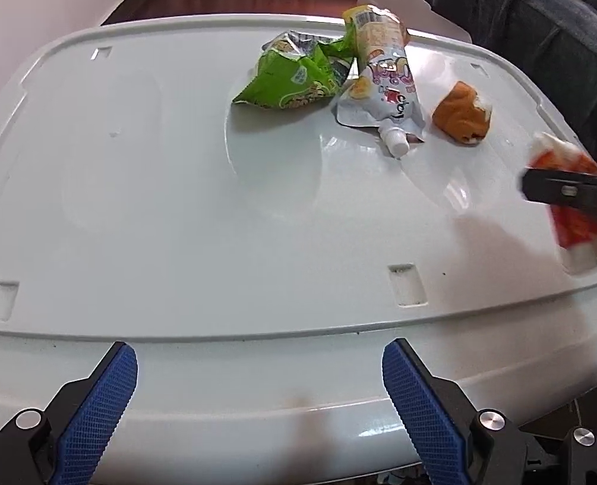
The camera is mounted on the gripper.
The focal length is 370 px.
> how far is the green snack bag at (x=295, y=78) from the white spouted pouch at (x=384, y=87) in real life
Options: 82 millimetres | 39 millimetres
82 millimetres
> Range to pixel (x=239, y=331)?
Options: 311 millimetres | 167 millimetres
167 millimetres
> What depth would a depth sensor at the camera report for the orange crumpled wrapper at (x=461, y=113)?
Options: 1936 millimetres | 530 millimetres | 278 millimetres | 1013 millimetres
278 millimetres
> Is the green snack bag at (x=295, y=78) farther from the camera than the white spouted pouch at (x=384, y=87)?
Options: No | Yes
No
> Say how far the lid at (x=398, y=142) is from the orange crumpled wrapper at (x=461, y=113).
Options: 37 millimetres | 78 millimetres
78 millimetres
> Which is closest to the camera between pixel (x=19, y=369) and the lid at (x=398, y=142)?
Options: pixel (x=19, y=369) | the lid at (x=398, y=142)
pixel (x=19, y=369)
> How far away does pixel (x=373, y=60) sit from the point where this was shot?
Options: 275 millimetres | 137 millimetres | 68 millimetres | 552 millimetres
275 millimetres
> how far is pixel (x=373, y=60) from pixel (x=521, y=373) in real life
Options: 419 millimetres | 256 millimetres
256 millimetres
